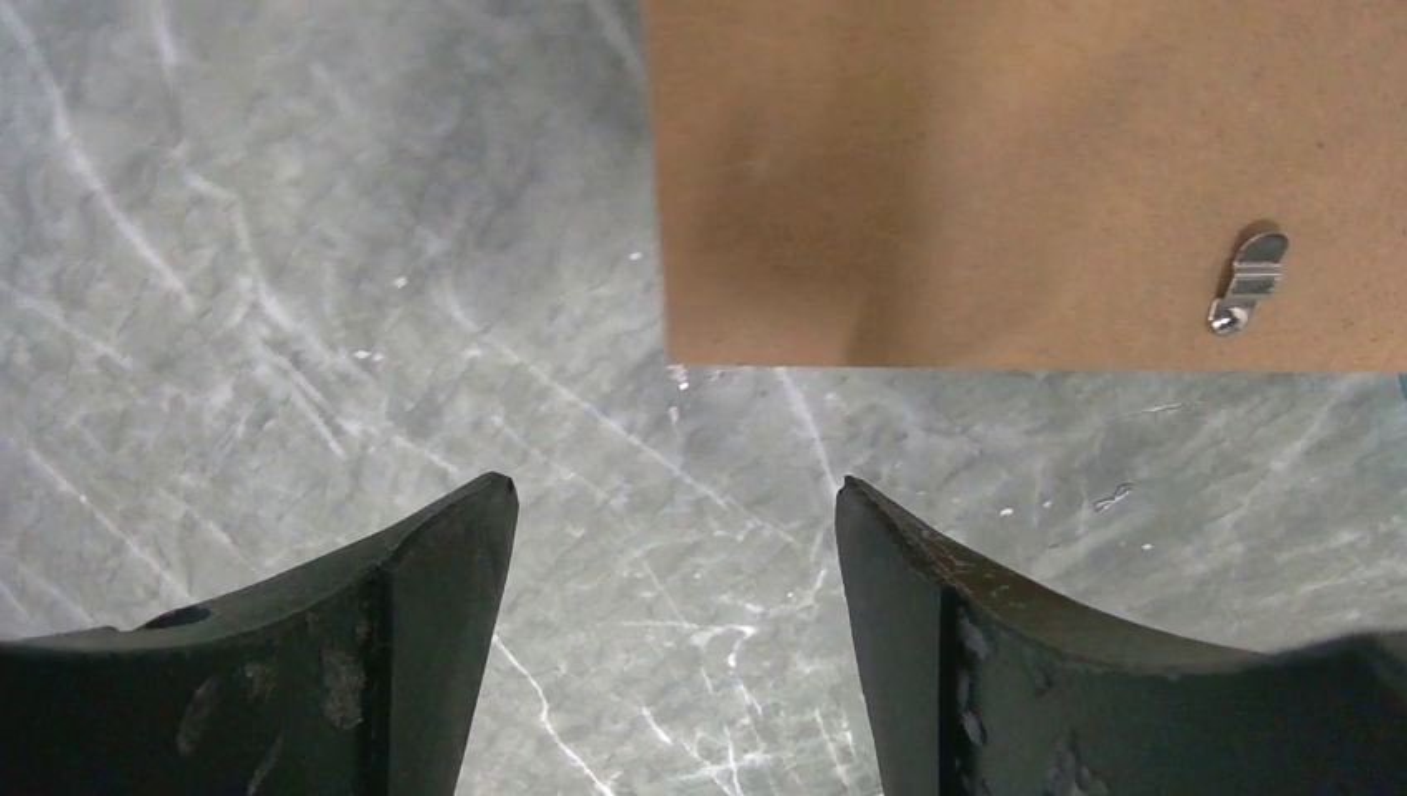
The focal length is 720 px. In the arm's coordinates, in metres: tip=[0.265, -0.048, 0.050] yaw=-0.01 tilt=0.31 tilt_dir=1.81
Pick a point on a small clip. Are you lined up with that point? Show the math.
Small clip: at (1258, 257)
Going straight down, the gripper lands at: (692, 379)
Gap right in the picture ≈ 0.108 m
Gap up in the picture ≈ 0.048 m
Picture right, in the arm's axes = (cos(yaw), sin(yaw)) = (cos(-0.01), sin(-0.01)) = (1.000, -0.010)
Picture up, in the arm's axes = (-sin(yaw), cos(yaw)) = (0.010, 1.000)
Move = gap right × picture right + gap up × picture up = 0.108 × (1.000, -0.010) + 0.048 × (0.010, 1.000) = (0.108, 0.047) m
Target = tip + move = (0.265, -0.048) + (0.108, 0.047) = (0.373, -0.001) m
Length of the move = √(0.108² + 0.047²) = 0.118 m
Lined up (within 0.02 m)? 0.118 ≥ 0.02, so no
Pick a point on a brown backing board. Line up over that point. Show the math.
Brown backing board: at (969, 174)
Going straight down, the gripper lands at: (692, 379)
Gap right in the picture ≈ 0.052 m
Gap up in the picture ≈ 0.062 m
Picture right, in the arm's axes = (cos(yaw), sin(yaw)) = (cos(-0.01), sin(-0.01)) = (1.000, -0.010)
Picture up, in the arm's axes = (-sin(yaw), cos(yaw)) = (0.010, 1.000)
Move = gap right × picture right + gap up × picture up = 0.052 × (1.000, -0.010) + 0.062 × (0.010, 1.000) = (0.053, 0.061) m
Target = tip + move = (0.265, -0.048) + (0.053, 0.061) = (0.318, 0.013) m
Length of the move = √(0.053² + 0.061²) = 0.081 m
Lined up before moving (within 0.02 m)? 0.081 ≥ 0.02, so no
